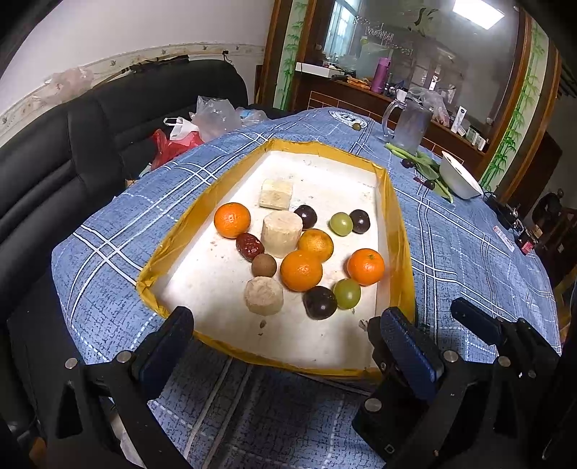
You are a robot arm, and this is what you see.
- Check whether the brown longan measures more than 1cm from side to side. Reply YES or NO.
- YES.
- Looking at this photo, what's the depth of the red date? Roughly is fine.
- 19cm.
- Does the yellow-rimmed white tray or the white bowl sit farther from the camera?
- The white bowl.
